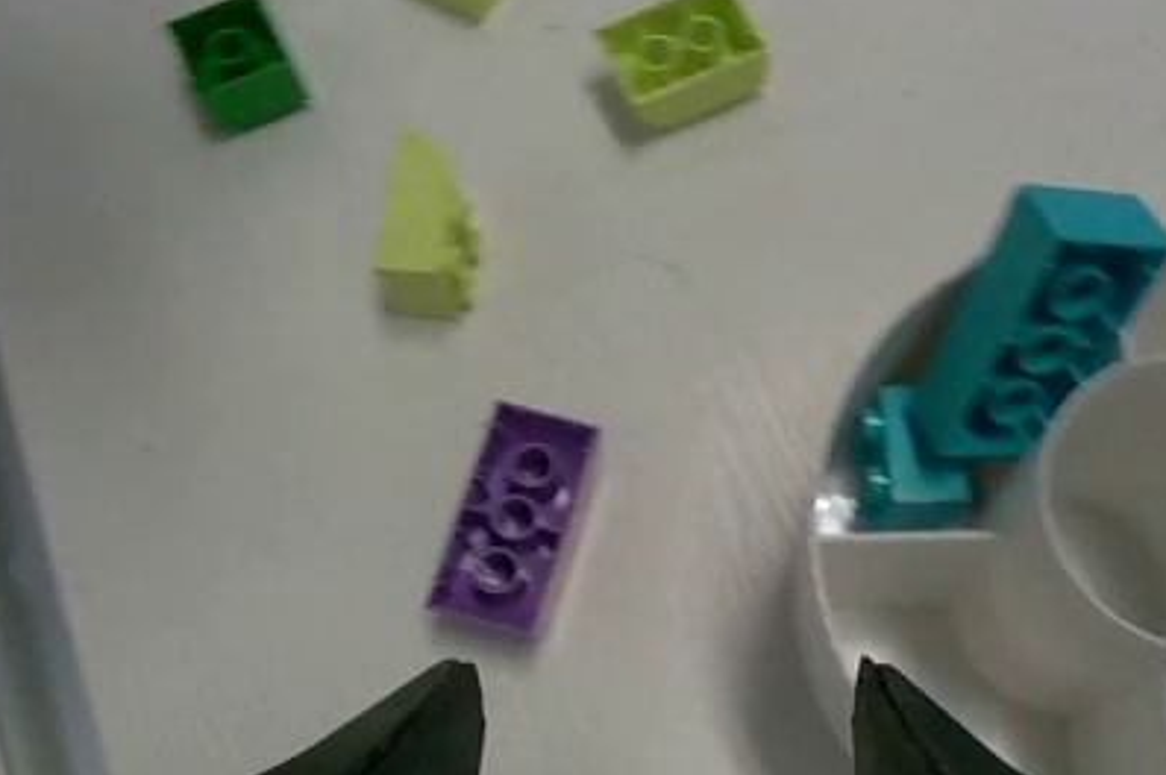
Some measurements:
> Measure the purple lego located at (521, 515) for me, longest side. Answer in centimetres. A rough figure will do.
Somewhere around 6 centimetres.
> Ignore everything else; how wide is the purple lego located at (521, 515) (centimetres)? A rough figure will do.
3 centimetres
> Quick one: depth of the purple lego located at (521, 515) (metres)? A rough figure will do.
The camera is 0.33 metres from the purple lego located at (521, 515).
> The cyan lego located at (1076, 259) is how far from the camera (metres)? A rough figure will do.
Around 0.24 metres.
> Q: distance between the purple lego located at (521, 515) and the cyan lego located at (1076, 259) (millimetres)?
Best guess: 165 millimetres.
